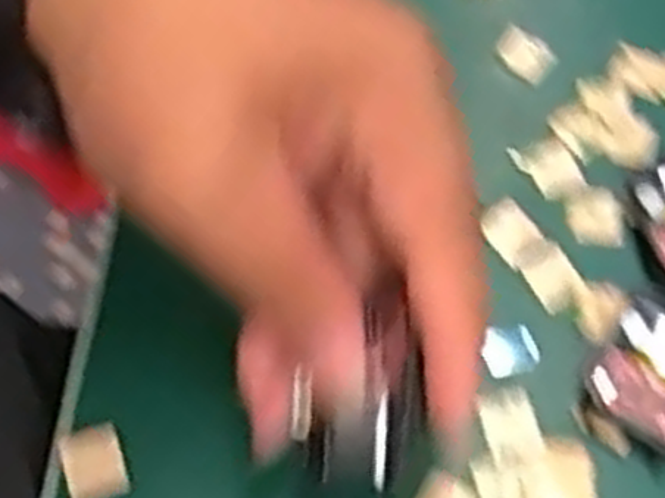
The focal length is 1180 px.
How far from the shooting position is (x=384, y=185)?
26.0 centimetres

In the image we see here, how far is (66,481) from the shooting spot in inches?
13.47

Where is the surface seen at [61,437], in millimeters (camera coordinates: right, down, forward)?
(-75, 52, 347)

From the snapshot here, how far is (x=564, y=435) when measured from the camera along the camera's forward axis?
13.40 inches

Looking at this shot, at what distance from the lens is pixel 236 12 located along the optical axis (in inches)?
10.51

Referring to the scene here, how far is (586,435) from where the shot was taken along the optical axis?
33.8 centimetres

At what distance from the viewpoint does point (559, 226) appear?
373 mm

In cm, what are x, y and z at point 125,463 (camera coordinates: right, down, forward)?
(-5.7, 5.9, 34.5)

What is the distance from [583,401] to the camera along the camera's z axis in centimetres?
34.1

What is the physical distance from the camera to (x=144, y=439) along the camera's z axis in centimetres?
34.6

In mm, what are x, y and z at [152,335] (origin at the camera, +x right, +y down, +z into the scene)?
(-51, 24, 351)

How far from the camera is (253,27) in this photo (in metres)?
0.264

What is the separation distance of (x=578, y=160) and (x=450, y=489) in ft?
0.388
